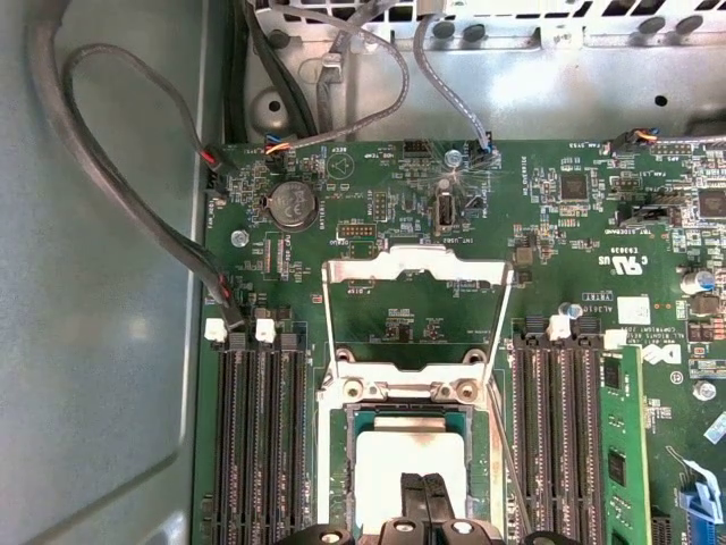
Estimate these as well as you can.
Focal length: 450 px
Checking pixel (515, 52) against the green memory stick at (623, 455), the one with less depth is the green memory stick at (623, 455).
Pixel (568, 520) has a depth from the camera of 17.7 cm.
Measured in 3D, the distance from pixel (182, 268) to the green memory stick at (623, 455) is 18.4 cm.
Along the camera's viewing axis, pixel (174, 487) is 17.6 cm out.
